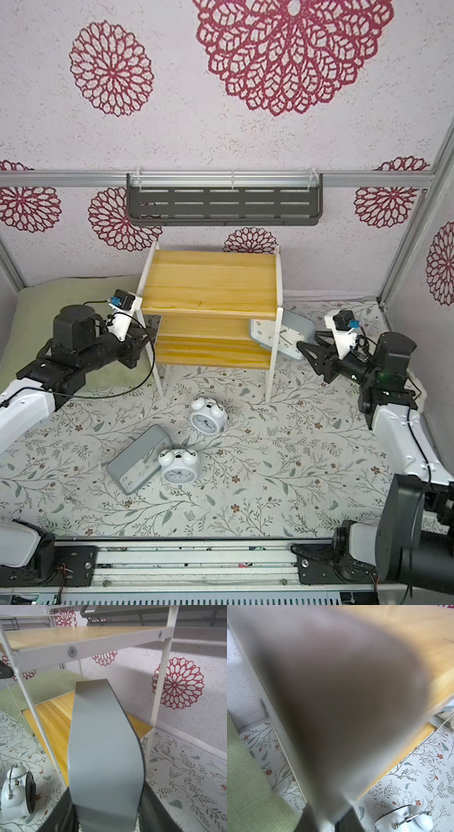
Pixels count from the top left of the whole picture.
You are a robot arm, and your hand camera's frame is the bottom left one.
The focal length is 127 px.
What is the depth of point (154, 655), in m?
0.452
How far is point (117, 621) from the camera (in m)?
0.377
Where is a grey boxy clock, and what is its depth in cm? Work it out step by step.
Location: (101, 742)
Edge pixels: (67, 755), (142, 755)
Size in the image = 142 - 67 = 75 px
Physical size ≈ 4.1 cm
Distance from the camera = focal length × physical size / size in the image = 127 × 4.1 / 75 = 6.9 cm
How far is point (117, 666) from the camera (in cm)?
58.3
